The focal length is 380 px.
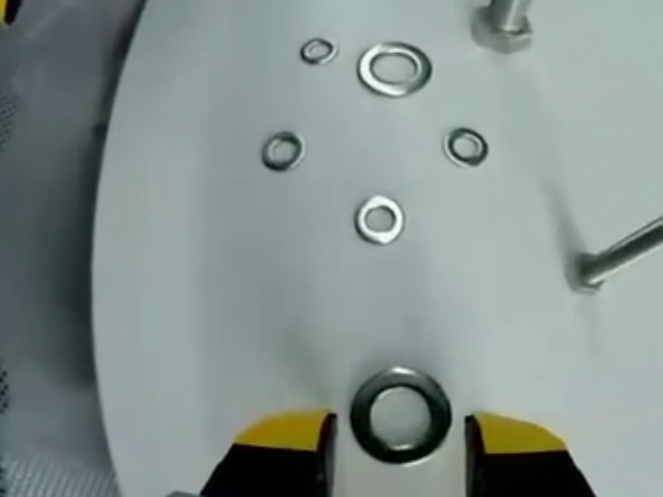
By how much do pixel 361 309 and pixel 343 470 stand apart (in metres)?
0.06

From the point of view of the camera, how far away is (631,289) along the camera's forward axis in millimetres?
124

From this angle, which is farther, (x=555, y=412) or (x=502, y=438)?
(x=555, y=412)

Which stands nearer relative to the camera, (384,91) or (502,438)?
(502,438)

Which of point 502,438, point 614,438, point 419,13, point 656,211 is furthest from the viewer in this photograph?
point 419,13

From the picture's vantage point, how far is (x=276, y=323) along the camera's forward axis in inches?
5.59

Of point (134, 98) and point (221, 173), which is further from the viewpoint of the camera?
point (134, 98)

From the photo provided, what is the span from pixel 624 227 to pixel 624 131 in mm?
55

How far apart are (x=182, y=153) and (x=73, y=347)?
0.12 metres

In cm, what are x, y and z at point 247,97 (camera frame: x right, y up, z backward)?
(-4.3, 7.4, -17.6)

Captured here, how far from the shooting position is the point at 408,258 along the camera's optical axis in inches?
5.60

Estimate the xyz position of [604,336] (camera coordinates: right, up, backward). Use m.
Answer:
(0.107, -0.036, -0.121)

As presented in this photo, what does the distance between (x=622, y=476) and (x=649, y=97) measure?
0.20 m

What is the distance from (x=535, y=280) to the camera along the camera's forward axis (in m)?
0.13

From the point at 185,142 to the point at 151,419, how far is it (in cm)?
12.6

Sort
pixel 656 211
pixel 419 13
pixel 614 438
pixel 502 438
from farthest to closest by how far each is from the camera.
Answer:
pixel 419 13 → pixel 656 211 → pixel 614 438 → pixel 502 438

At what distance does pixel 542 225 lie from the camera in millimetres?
138

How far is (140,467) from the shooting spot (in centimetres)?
13.2

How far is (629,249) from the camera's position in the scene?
9.4 centimetres

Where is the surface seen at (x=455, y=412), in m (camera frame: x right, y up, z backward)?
(0.043, -0.059, -0.123)

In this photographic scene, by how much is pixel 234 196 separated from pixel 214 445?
10.2 cm

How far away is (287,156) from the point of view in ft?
0.53

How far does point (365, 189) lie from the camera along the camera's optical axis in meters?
0.15
